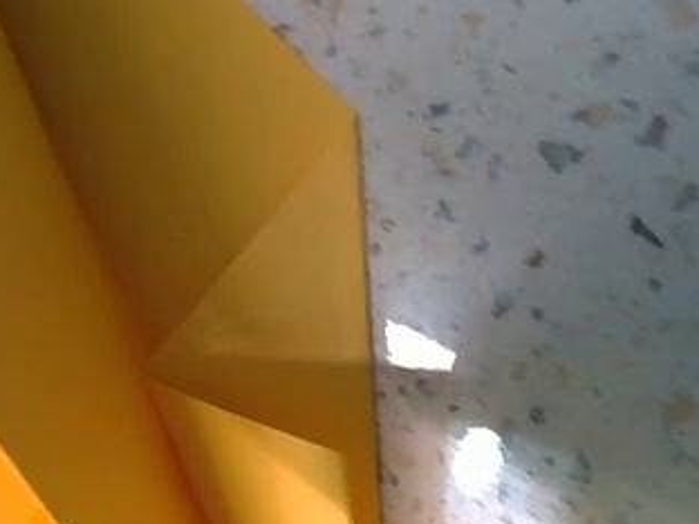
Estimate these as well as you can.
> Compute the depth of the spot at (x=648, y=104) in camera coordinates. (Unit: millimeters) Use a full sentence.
The z-distance from the camera to the spot at (x=648, y=104) is 90 mm.
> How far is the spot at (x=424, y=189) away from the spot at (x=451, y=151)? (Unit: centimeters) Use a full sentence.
From the spot at (x=424, y=189) to the spot at (x=451, y=151) it is 0.6 cm.
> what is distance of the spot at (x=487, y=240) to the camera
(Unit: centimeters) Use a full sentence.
Relative to the camera, the spot at (x=487, y=240) sits at a depth of 10.3 cm.
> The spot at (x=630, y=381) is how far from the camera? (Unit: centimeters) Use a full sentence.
In this image, the depth of the spot at (x=630, y=381) is roughly 9.7 cm.
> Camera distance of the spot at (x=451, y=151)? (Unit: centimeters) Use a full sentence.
Measured from the camera, the spot at (x=451, y=151) is 10.3 cm away.
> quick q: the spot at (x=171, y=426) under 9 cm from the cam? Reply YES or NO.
NO.
